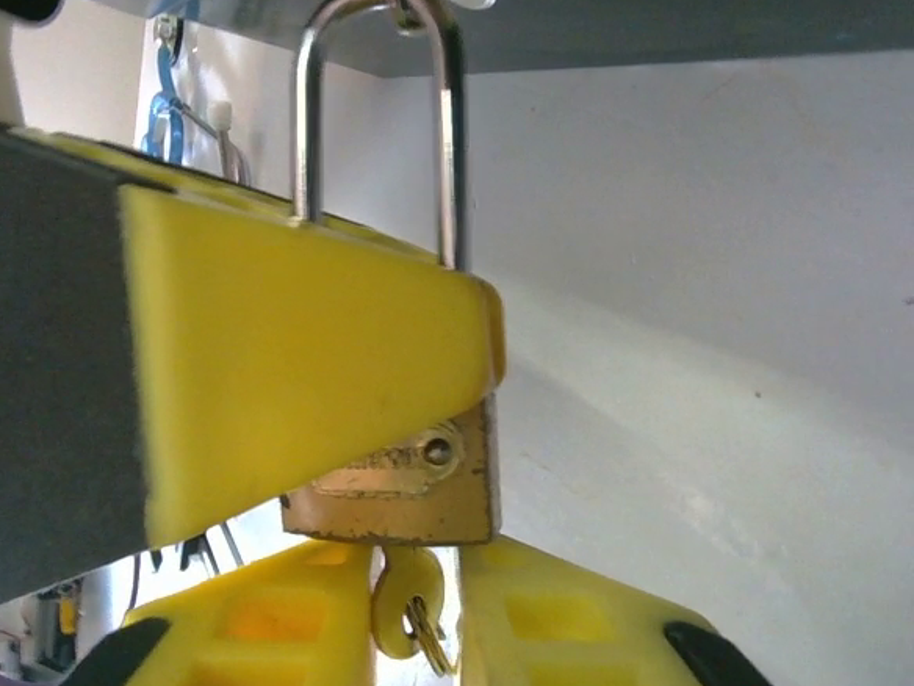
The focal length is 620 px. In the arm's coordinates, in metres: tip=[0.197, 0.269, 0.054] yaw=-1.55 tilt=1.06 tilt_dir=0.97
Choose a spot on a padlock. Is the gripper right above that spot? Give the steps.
Padlock: pixel (418, 491)
Going straight down, the gripper lands at: (419, 553)
Offset right in the picture ≈ 0.015 m
Offset up in the picture ≈ 0.013 m
Picture right, in the arm's axes = (cos(yaw), sin(yaw)) = (cos(-1.55), sin(-1.55)) = (0.021, -1.000)
Picture up, in the arm's axes = (-sin(yaw), cos(yaw)) = (1.000, 0.021)
Move = offset right × picture right + offset up × picture up = 0.015 × (0.021, -1.000) + 0.013 × (1.000, 0.021) = (0.013, -0.015) m
Target = tip + move = (0.197, 0.269) + (0.013, -0.015) = (0.210, 0.254) m
Length of the move = √(0.013² + (-0.015)²) = 0.01985 m
Lined up (within 0.02 m)? 0.01985 < 0.02, so yes
